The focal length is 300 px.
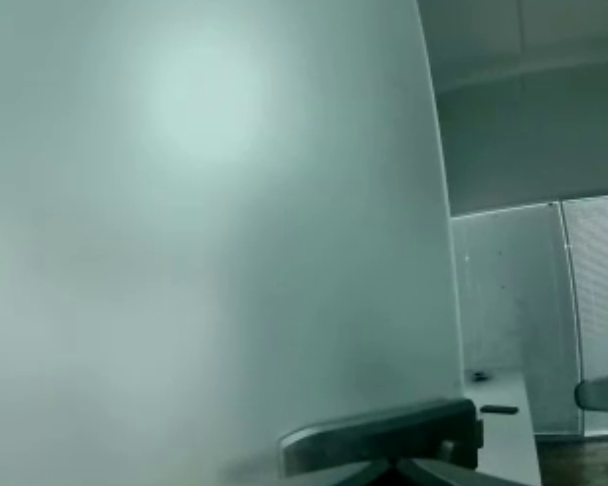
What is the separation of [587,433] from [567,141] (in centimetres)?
280.1

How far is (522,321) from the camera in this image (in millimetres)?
2125

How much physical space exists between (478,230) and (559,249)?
2.628ft

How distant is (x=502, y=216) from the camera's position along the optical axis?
2.446m

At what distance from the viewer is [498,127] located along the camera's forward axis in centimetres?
253.4

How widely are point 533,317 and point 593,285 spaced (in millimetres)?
648

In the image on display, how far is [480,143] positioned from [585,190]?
3.613 feet

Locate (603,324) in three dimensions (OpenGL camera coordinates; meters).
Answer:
(2.574, -0.587, -1.686)

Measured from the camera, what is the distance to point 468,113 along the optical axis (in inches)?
107.36

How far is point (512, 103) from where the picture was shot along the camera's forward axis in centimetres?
249.7

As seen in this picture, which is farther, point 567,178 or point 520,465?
point 567,178

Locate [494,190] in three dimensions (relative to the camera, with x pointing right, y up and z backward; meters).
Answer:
(1.716, 0.572, -2.444)

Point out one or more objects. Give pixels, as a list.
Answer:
- handle [376, 433]

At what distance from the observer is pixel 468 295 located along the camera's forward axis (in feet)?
8.065

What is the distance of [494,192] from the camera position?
244.0 centimetres

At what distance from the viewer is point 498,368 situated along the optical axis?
80.84 inches

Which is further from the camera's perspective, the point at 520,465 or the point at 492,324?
the point at 492,324
